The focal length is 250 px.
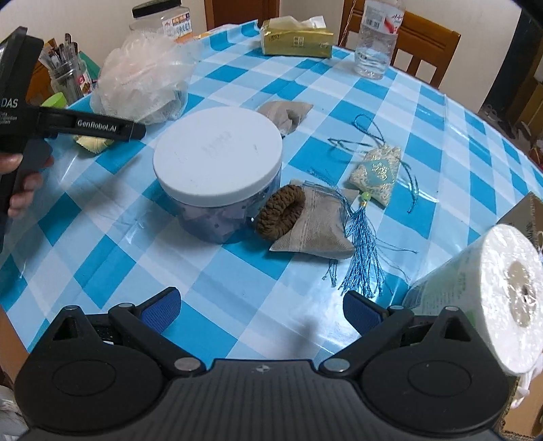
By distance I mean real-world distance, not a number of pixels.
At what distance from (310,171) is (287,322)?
150 millimetres

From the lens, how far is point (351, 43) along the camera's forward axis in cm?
68.6

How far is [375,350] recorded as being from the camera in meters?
0.066

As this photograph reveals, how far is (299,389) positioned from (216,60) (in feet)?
1.631

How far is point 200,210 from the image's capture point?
6.63 inches

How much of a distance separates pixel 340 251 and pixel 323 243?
0.051 ft

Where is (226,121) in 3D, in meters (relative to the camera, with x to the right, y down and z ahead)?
(-0.030, -0.088, 0.185)

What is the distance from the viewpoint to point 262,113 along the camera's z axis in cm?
26.7

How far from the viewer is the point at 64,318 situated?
0.071m

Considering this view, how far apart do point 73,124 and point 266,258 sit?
189 mm

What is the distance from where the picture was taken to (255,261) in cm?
20.4

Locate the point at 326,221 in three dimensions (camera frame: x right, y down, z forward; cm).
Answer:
(4.9, -0.9, 19.3)

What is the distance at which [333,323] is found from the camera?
180 mm

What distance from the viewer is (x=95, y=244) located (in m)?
0.209

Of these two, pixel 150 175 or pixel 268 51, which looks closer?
pixel 150 175

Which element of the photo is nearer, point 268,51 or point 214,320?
point 214,320

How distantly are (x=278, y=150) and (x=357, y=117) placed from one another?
0.198 m

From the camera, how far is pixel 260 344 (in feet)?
0.569

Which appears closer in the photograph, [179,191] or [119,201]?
[179,191]

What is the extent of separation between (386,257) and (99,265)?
0.863 ft

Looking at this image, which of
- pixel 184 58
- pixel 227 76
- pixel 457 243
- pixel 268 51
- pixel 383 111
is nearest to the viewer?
pixel 457 243

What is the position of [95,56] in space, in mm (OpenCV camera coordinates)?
(-697, -731, 672)

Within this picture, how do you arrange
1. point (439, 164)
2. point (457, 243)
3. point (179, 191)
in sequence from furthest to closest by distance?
point (439, 164) > point (457, 243) > point (179, 191)
